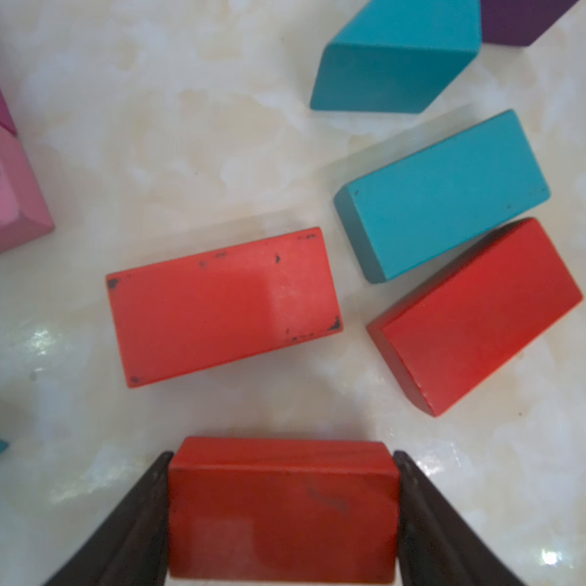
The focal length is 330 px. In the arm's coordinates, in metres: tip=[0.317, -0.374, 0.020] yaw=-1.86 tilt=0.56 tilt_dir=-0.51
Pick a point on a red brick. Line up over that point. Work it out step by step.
Red brick: at (284, 518)
Where the gripper would land: (285, 471)
Error right in the image ~ -0.002 m
Error up in the image ~ -0.003 m
Image right, in the arm's axes = (cos(yaw), sin(yaw)) = (cos(-1.86), sin(-1.86)) = (-0.285, -0.958)
Image up, in the arm's axes = (-sin(yaw), cos(yaw)) = (0.958, -0.285)
Move = error right * image right + error up * image up = -0.002 * (-0.285, -0.958) + (-0.003) * (0.958, -0.285) = (-0.002, 0.003) m
New position = tip + move = (0.317, -0.374) + (-0.002, 0.003) = (0.315, -0.371) m
Distance to move = sqrt((-0.002)**2 + 0.003**2) = 0.004 m
Lined up already (within 0.02 m)? 0.004 < 0.02, so yes
